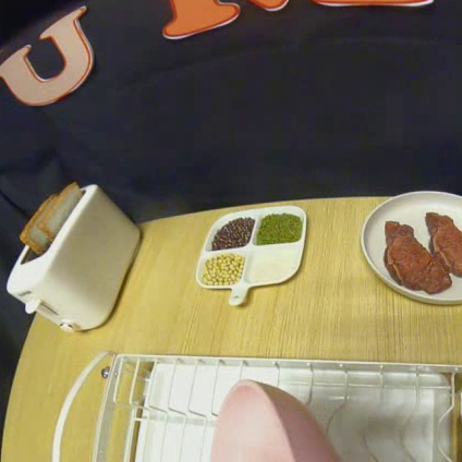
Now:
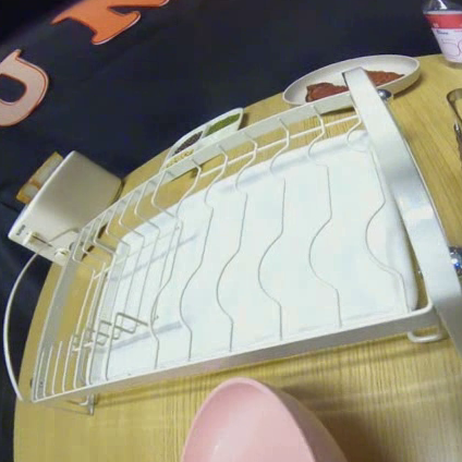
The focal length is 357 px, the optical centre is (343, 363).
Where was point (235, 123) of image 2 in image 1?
[296, 242]
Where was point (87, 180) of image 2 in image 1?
[104, 231]
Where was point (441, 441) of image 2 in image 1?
out of view
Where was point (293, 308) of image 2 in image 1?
out of view
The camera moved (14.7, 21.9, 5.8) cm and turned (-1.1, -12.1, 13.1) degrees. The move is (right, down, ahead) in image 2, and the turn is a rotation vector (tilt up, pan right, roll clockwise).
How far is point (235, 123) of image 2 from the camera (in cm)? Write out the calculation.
In image 1: (296, 242)
Lens distortion: too large to triangulate
Depth ≈ 38.6 cm
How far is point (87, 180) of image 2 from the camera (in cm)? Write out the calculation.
In image 1: (104, 231)
Lens distortion: too large to triangulate
Depth ≈ 41.9 cm
